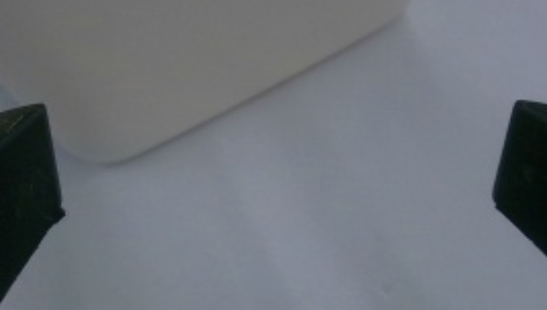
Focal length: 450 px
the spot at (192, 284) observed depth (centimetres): 22.8
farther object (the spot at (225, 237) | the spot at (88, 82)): spot at (225, 237)
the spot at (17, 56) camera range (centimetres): 14.8
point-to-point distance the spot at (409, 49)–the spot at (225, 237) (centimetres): 17.2
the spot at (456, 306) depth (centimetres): 22.9
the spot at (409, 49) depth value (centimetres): 29.6
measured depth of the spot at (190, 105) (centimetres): 23.3
